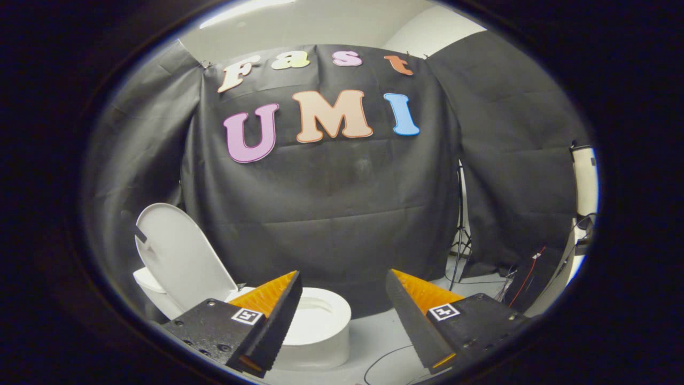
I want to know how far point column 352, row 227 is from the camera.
73.4 cm

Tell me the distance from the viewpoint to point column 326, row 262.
71.9 cm

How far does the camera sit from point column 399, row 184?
76.6 cm

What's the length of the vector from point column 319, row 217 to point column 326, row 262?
24.2 cm

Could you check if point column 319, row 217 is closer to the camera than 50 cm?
nope

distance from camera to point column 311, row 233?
71.3 cm

